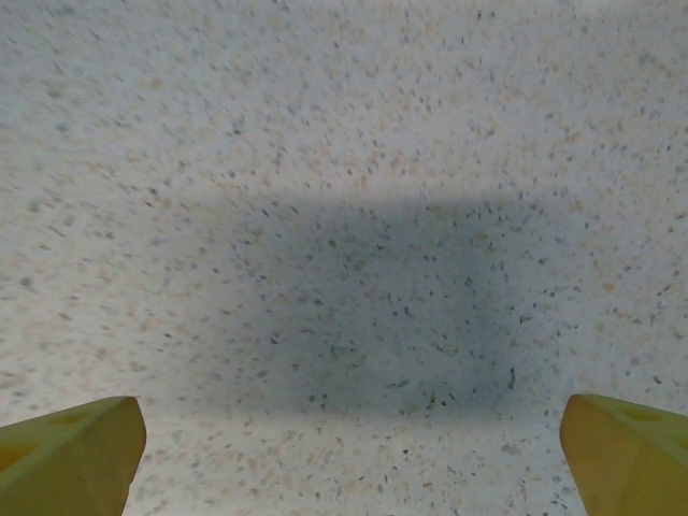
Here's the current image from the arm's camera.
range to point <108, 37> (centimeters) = 19
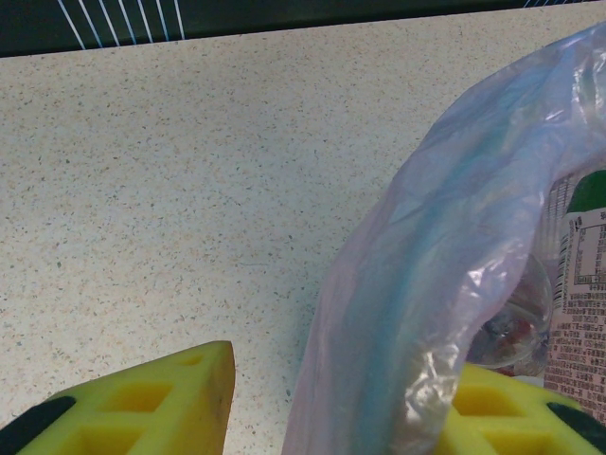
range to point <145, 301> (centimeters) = 33
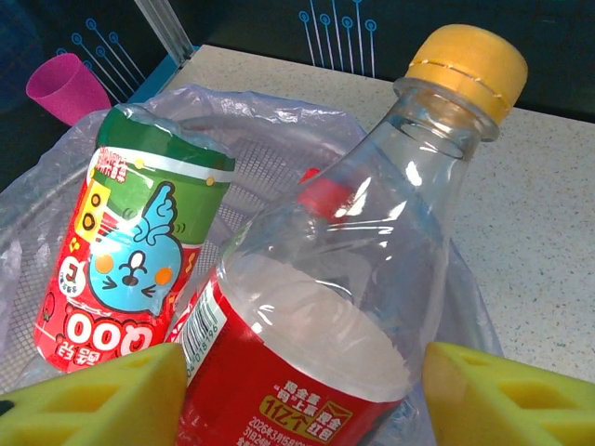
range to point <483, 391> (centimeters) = 7
